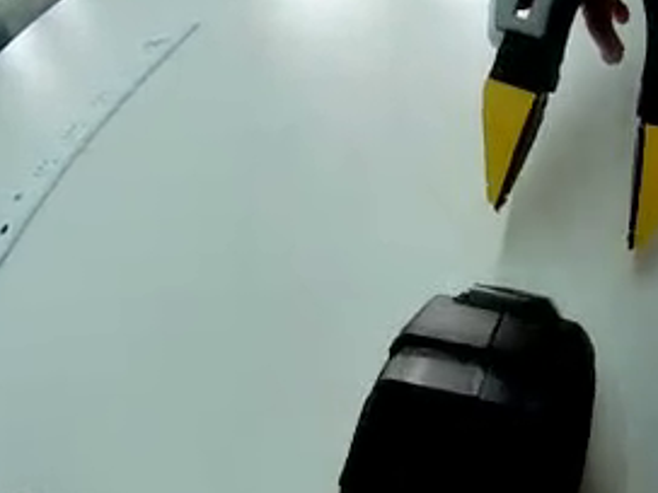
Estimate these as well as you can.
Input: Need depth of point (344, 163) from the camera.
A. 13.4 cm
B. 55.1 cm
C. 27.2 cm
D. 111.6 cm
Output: C. 27.2 cm
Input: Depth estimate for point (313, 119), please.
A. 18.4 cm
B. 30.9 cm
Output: B. 30.9 cm
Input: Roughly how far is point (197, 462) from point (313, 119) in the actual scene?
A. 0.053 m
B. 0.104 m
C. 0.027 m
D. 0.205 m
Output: D. 0.205 m
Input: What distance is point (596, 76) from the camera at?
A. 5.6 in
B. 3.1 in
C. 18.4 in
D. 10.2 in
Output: D. 10.2 in
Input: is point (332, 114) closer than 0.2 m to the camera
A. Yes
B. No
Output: B. No
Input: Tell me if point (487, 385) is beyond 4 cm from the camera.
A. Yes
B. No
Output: A. Yes
